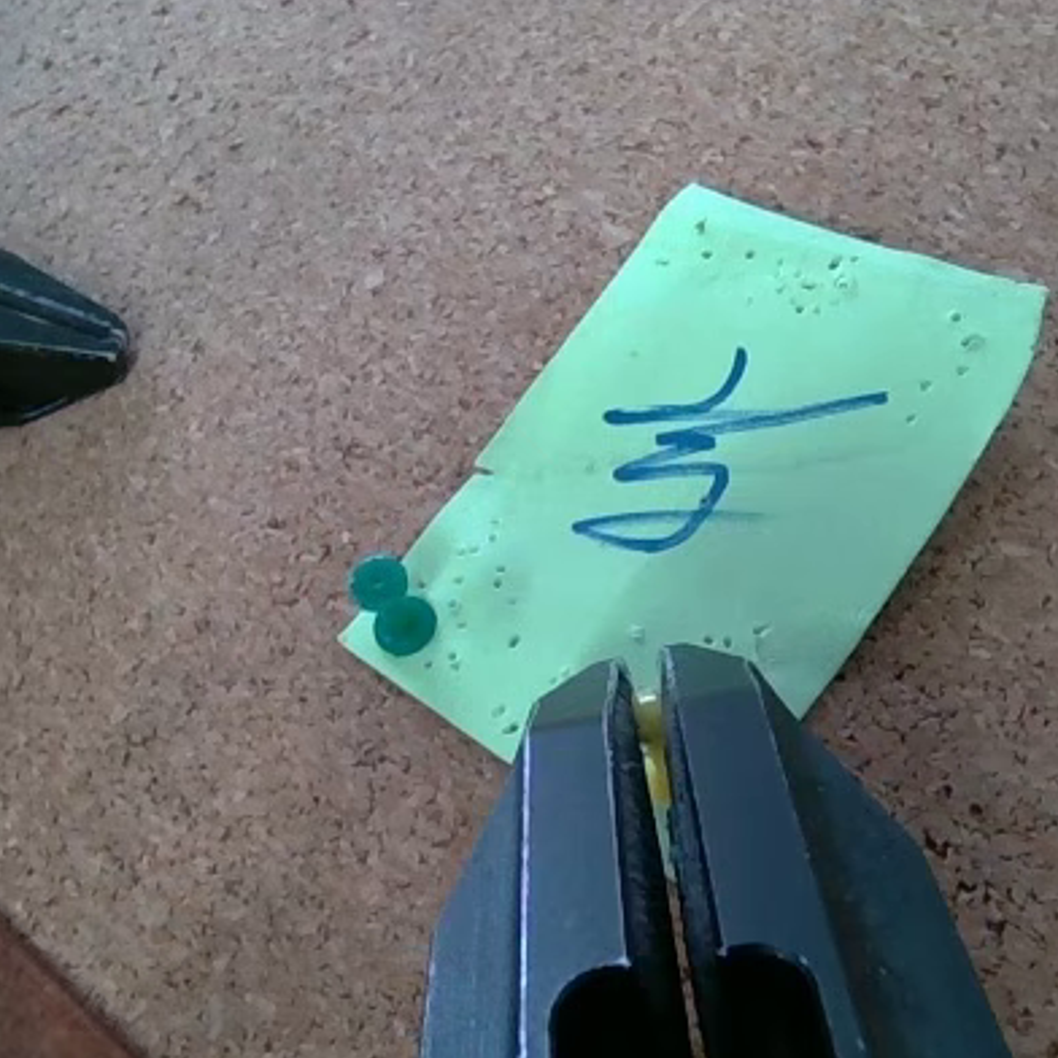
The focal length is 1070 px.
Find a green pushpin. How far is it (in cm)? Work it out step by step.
Position in the image: (406, 622)
Opposite edges: (360, 561), (419, 645)
Apparent span = √((419 − 360)² + (645 − 561)²) = 103 px
True span ≈ 1.3 cm
Distance from the camera = focal length × true span / apparent span = 1070 × 1.3 / 103 = 13.5 cm
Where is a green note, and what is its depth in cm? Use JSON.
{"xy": [730, 465], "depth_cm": 13.6}
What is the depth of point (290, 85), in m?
0.19
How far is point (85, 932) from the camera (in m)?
0.12
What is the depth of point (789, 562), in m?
0.13
